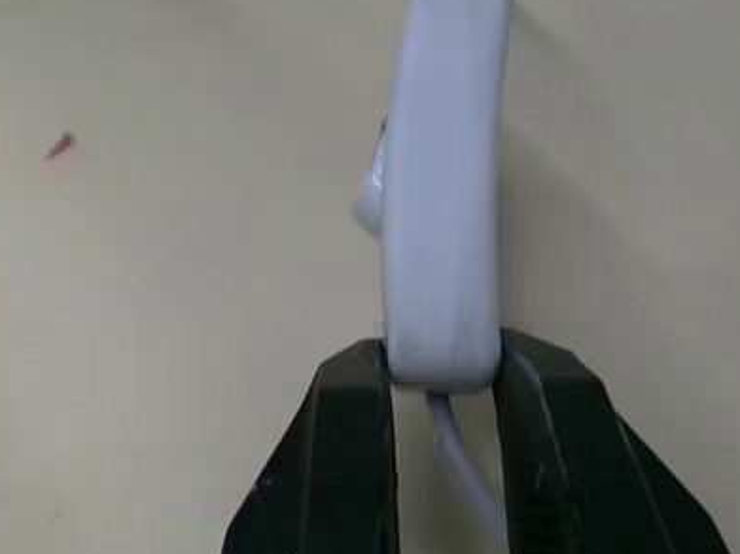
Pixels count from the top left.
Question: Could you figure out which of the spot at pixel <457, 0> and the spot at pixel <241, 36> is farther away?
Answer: spot at pixel <241, 36>

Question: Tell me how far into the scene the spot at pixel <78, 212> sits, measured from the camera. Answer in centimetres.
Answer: 14.5

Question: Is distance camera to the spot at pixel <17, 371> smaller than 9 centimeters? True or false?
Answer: False.

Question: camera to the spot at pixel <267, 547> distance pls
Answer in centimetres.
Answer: 6.5

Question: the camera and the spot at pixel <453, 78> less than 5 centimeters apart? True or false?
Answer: False.

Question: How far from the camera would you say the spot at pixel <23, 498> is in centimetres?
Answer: 12.0

